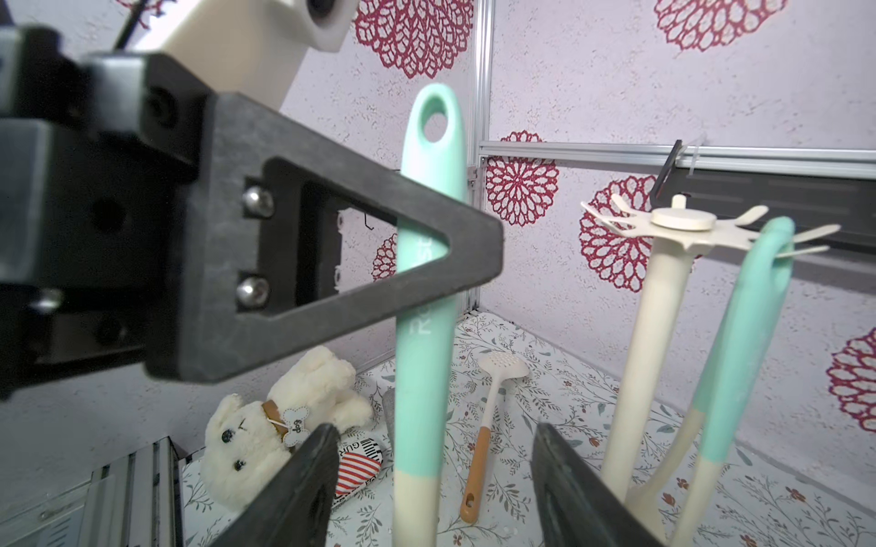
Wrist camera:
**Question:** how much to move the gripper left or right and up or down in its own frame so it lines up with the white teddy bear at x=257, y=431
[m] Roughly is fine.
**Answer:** Move 0.25m left and 0.30m down.

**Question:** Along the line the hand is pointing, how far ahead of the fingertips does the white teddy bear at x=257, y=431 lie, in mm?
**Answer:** That'd be 224mm.

